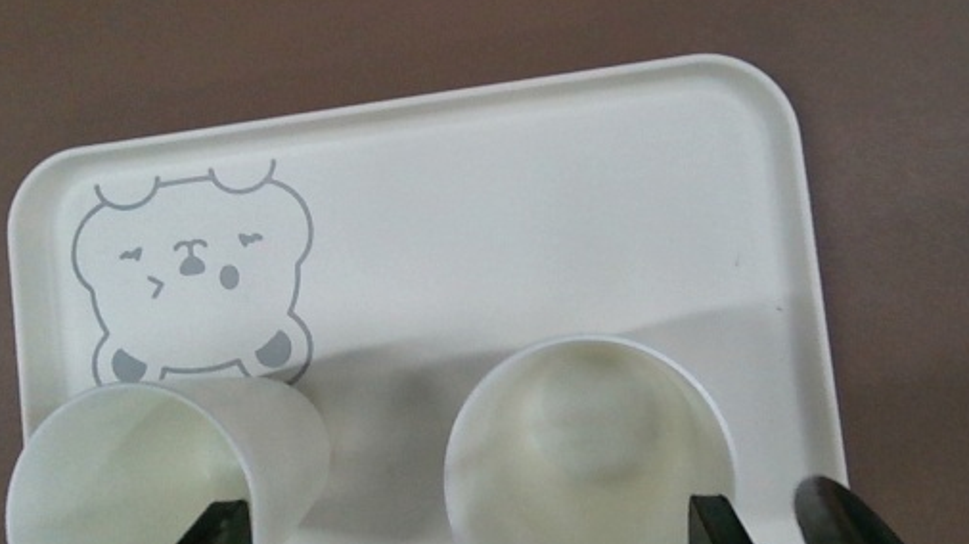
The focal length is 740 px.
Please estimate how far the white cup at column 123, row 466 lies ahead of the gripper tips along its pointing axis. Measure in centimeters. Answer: 8.5 centimeters
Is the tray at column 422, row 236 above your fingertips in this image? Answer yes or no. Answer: yes
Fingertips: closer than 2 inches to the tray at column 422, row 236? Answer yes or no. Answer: no
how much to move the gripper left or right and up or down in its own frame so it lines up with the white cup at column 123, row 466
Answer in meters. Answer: 0.123 meters to the left, then 0.028 meters down
